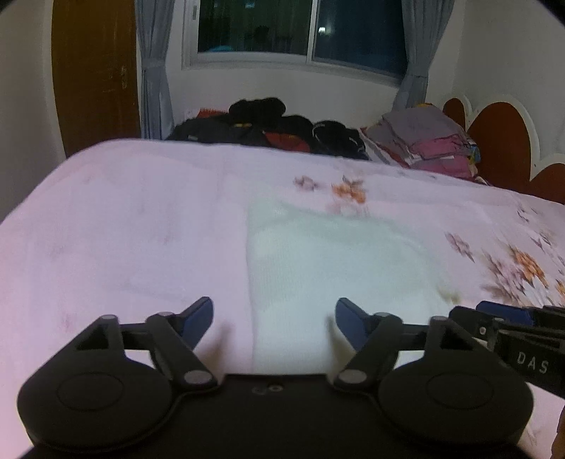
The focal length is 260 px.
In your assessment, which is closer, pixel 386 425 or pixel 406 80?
pixel 386 425

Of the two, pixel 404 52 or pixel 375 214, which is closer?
pixel 375 214

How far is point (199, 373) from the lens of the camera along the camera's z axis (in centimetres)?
6.1

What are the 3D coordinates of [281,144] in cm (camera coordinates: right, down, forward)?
(2.5, -40.9, 109.8)

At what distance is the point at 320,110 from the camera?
5.753 ft

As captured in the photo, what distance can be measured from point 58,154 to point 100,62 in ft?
3.095

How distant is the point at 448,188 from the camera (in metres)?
0.498

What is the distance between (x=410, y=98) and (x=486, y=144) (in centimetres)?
68.8

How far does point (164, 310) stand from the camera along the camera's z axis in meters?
0.220

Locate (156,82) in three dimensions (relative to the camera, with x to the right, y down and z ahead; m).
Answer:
(-0.798, -1.046, 1.399)

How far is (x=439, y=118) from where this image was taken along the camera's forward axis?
1347mm

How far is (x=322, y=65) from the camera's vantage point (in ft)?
5.171

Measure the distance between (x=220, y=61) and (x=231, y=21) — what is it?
326mm

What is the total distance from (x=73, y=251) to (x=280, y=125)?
119.0 centimetres

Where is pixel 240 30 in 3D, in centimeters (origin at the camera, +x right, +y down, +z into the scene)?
(-24.7, -145.9, 139.8)

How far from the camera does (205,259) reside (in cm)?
27.5

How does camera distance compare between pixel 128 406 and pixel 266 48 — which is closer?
pixel 128 406

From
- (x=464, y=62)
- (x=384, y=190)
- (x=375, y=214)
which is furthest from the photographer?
(x=464, y=62)

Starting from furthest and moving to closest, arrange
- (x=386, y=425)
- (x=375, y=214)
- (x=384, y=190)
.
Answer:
(x=384, y=190) → (x=375, y=214) → (x=386, y=425)

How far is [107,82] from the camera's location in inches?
55.23

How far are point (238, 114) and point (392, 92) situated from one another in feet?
4.072

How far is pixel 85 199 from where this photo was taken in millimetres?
330

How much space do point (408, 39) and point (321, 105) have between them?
2.947 ft
